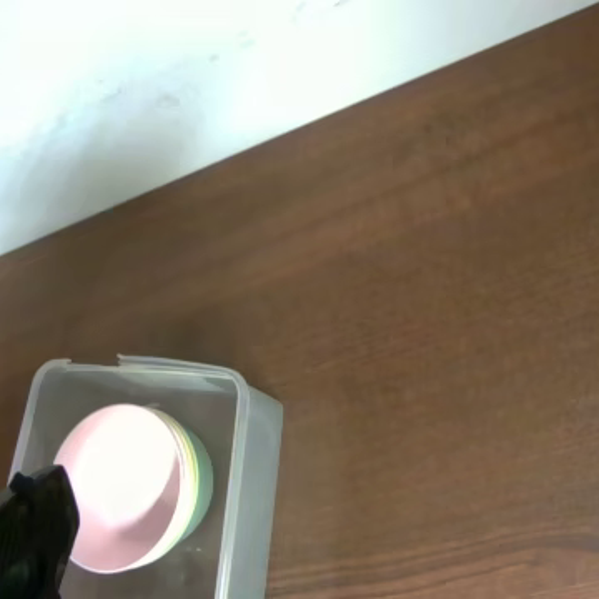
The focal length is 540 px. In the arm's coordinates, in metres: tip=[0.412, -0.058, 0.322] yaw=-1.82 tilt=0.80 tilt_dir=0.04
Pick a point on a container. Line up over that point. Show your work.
Container: pixel (242, 451)
Spot straight below the gripper: (466, 487)
Error right in the image ≈ -0.142 m
Error up in the image ≈ 0.023 m
Image right, in the arm's axes = (cos(yaw), sin(yaw)) = (cos(-1.82), sin(-1.82)) = (-0.247, -0.969)
Image up, in the arm's axes = (-sin(yaw), cos(yaw)) = (0.969, -0.247)
Move = error right × image right + error up × image up = -0.142 × (-0.247, -0.969) + 0.023 × (0.969, -0.247) = (0.057, 0.132) m
New position = tip + move = (0.412, -0.058) + (0.057, 0.132) = (0.469, 0.074) m
Distance to move = √(0.057² + 0.132²) = 0.144 m
Lined up to begin with (within 0.02 m)? 0.144 ≥ 0.02, so no
